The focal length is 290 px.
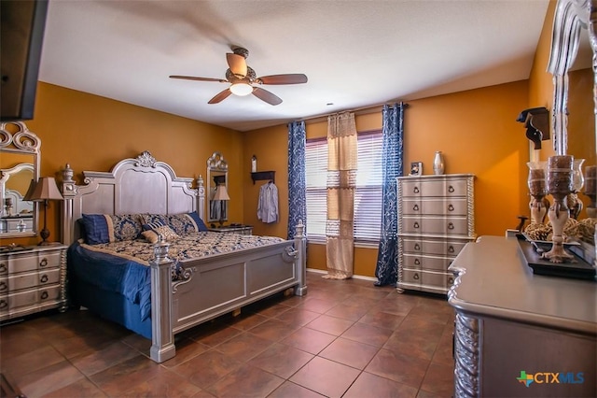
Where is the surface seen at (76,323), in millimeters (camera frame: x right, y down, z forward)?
(-2249, 1264, 2965)

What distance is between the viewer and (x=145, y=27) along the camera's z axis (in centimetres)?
237

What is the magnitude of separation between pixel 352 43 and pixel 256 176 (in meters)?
3.51

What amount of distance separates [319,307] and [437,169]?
2320mm

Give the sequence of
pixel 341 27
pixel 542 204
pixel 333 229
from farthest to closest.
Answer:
pixel 333 229 → pixel 341 27 → pixel 542 204

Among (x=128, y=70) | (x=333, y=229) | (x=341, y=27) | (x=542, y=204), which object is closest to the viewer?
(x=542, y=204)

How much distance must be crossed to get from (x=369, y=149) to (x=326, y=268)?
2103 millimetres

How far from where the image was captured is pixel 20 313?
117 inches

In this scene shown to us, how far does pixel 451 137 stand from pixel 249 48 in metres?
2.83

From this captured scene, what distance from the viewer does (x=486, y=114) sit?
3674mm

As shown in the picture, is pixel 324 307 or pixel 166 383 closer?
pixel 166 383

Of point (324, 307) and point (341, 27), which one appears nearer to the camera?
point (341, 27)

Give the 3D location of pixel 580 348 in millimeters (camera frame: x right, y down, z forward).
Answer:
(665, 351, 688)

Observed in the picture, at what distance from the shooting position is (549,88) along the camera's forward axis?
223cm

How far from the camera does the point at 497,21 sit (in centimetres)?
231

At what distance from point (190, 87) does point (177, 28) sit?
4.22 ft

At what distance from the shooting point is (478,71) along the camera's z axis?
127 inches

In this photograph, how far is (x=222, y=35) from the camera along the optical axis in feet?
8.10

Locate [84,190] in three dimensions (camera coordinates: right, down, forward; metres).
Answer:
(-2.66, -0.11, 3.62)

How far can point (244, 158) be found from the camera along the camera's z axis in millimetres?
6012

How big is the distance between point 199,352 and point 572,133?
291 centimetres

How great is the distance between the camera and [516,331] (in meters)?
0.76

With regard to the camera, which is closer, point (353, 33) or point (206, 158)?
point (353, 33)
